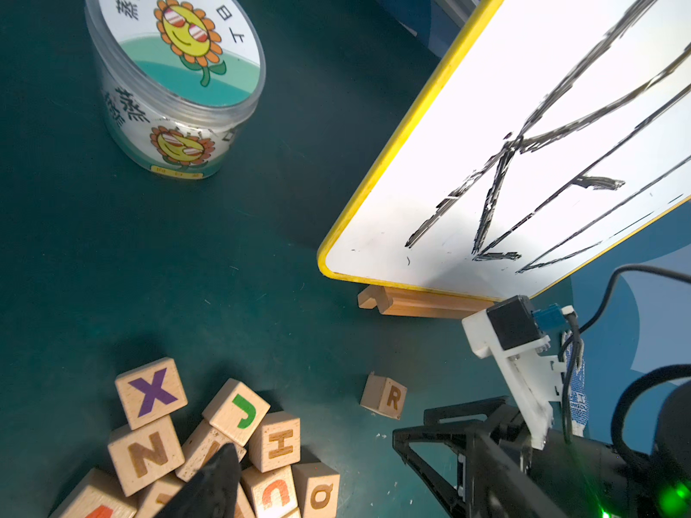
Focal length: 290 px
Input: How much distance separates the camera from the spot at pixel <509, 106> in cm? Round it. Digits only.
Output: 15
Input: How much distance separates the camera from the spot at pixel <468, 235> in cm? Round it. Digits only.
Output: 23
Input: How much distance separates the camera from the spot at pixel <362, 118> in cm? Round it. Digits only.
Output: 35
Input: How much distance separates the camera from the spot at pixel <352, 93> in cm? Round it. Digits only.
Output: 35
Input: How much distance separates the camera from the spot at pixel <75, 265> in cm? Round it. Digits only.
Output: 18
